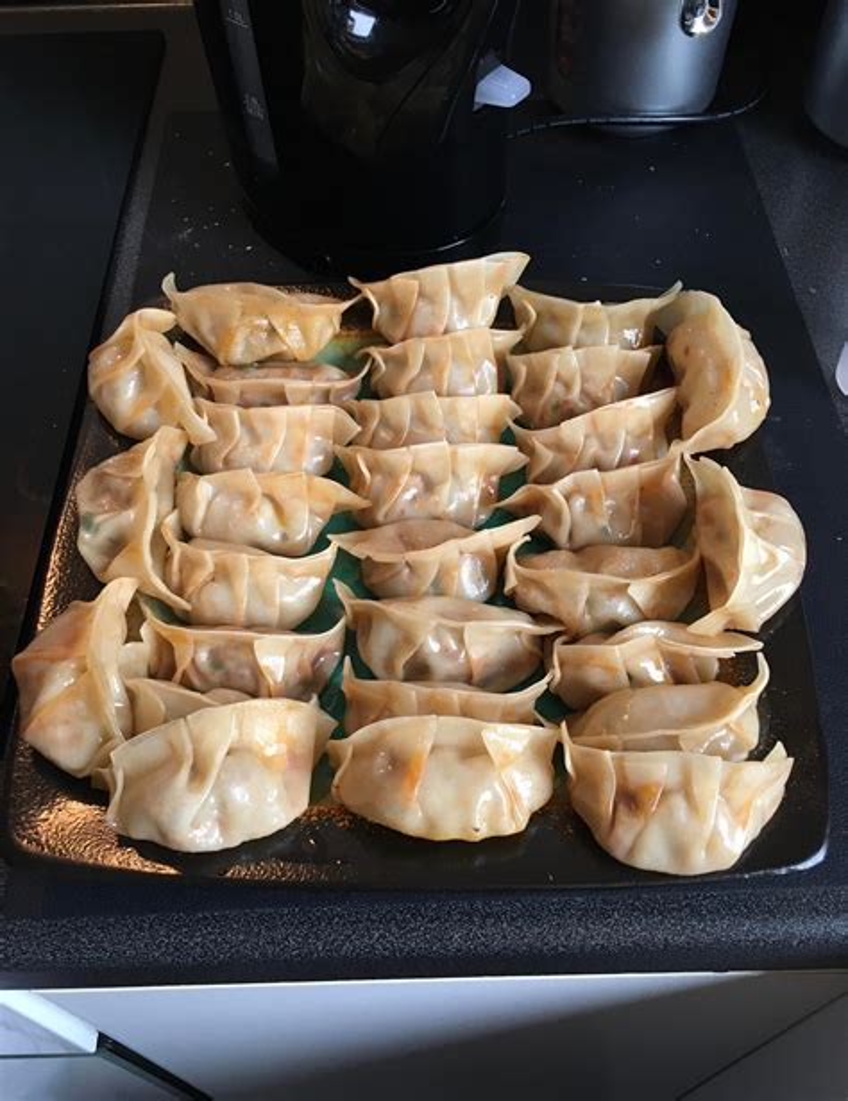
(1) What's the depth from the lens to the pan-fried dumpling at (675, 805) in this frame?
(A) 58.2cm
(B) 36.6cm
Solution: A
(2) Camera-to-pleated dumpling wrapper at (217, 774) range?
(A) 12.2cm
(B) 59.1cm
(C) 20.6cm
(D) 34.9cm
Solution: B
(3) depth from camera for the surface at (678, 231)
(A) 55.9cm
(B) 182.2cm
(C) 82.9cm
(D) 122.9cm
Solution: C
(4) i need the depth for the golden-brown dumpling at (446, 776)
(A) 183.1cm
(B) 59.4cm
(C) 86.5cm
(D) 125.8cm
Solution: B
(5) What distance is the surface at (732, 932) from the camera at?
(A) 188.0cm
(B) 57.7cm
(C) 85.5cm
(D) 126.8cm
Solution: B
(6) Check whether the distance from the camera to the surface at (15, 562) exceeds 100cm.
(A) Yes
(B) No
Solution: B
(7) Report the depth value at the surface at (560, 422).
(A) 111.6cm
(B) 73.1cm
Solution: B
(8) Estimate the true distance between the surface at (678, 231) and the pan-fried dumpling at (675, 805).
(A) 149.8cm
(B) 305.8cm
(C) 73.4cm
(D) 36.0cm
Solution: D
